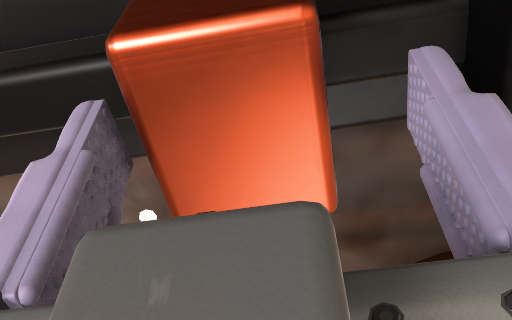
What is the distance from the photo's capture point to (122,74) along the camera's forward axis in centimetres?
13.5

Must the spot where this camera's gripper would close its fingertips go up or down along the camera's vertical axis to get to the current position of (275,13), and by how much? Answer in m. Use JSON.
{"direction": "up", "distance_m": 0.022}

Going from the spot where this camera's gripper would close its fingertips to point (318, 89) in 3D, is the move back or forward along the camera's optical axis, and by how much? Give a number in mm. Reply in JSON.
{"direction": "back", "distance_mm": 20}

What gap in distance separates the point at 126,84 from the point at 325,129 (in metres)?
0.060

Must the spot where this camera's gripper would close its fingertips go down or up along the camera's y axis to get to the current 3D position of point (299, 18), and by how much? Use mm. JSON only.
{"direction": "up", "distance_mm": 21}

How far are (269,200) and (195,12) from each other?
0.216ft

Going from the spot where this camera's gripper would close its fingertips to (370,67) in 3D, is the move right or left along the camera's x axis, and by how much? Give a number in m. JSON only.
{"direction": "right", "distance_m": 0.043}

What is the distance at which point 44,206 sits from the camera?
0.116m

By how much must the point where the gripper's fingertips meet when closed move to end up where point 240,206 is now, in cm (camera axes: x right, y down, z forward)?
(-0.6, 3.2, 0.7)

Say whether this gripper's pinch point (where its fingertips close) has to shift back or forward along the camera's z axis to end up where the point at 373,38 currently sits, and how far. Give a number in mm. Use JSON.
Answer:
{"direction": "forward", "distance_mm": 19}

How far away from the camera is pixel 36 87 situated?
19.1cm

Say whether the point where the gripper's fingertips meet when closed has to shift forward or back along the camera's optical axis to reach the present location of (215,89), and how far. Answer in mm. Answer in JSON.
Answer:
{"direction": "back", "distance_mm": 20}

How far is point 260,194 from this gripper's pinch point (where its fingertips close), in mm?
28

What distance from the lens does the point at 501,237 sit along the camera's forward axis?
8.7cm

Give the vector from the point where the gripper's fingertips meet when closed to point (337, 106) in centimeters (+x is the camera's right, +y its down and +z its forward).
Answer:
(4.0, -1.1, 8.4)

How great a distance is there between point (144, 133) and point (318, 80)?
0.055 meters

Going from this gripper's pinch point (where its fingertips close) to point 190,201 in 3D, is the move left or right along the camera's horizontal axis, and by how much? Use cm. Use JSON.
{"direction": "left", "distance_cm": 2.3}

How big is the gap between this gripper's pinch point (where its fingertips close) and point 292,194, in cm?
3.0

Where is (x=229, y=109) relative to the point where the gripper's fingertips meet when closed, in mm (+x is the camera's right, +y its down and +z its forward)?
(-9, 1, -16)

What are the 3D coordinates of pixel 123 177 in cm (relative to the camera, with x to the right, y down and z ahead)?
(-4.4, 0.6, 15.8)
